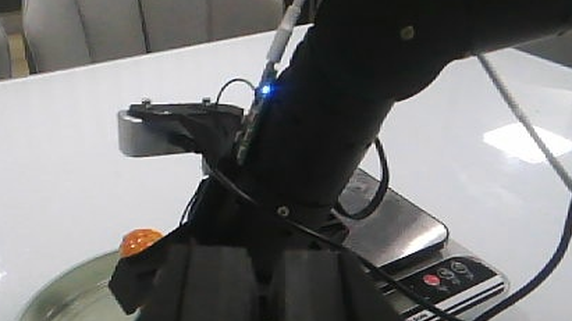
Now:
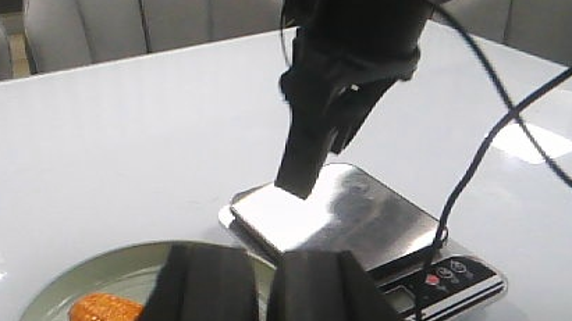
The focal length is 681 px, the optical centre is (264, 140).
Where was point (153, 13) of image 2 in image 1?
[153, 12]
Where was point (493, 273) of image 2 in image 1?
[494, 273]
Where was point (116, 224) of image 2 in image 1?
[115, 224]
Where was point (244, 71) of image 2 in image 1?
[243, 71]
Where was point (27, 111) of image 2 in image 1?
[26, 111]
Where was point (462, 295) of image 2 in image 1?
[464, 295]
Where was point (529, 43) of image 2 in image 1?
[529, 43]
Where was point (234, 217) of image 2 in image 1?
hidden
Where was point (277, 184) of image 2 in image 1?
moved
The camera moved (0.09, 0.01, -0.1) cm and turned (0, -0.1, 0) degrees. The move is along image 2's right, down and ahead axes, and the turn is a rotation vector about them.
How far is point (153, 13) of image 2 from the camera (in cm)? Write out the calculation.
Same point in image 1: (153, 12)
Lens distortion: small
With the camera's turn undone = (153, 12) rotated by (0, 0.1, 0) degrees = (154, 12)
Parallax in x = 154 - 153 = 1 px, too small to triangulate
Depth by eye ≈ 128.7 cm
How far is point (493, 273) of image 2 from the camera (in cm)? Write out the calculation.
Same point in image 1: (494, 273)
Lens distortion: small
With the camera's turn undone = (494, 273) rotated by (0, 0.1, 0) degrees = (495, 273)
Parallax in x = 495 - 493 = 2 px, too small to triangulate
Depth by eye ≈ 51.5 cm
